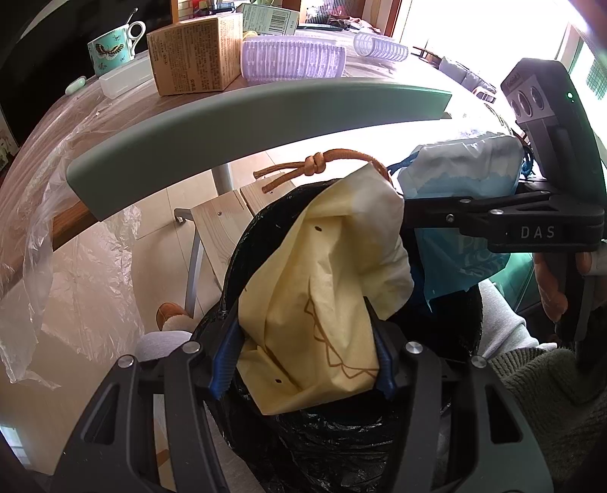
How far away from the viewer does the spot at pixel x=227, y=190 sit?
=> approx. 685 mm
Quick one: depth of the spot at pixel x=444, y=172?
=> approx. 119 mm
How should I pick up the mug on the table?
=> Take it by its handle and keep it upright, since there is something sticking out of the top.
Is the yellow paper bag at pixel x=323, y=288 farther from the camera than the spot at pixel x=207, y=303, or is it the other way around?
=> the spot at pixel x=207, y=303
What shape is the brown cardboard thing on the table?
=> It is a box shape with flat sides and square corners.
So how far away from us is the spot at pixel x=351, y=185 in this picture?
=> approx. 92 mm
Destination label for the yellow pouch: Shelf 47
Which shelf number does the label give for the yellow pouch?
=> The label says the pouch goes on shelf 47.
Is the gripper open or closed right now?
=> It is open, with its two jaws spread apart on either side of the soft yellow item.
